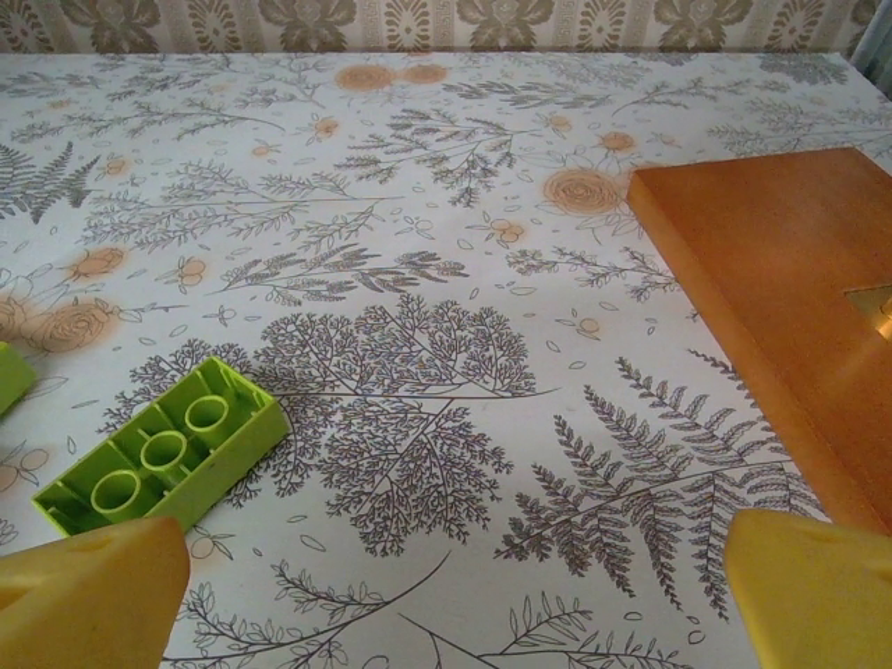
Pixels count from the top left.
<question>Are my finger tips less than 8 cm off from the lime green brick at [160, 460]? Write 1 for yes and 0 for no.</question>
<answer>0</answer>
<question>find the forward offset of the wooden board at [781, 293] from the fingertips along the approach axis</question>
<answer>13.0 cm</answer>
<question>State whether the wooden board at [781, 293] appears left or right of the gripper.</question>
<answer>right</answer>
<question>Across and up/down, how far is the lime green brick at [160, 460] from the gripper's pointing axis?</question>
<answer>left: 8.9 cm, down: 3.3 cm</answer>
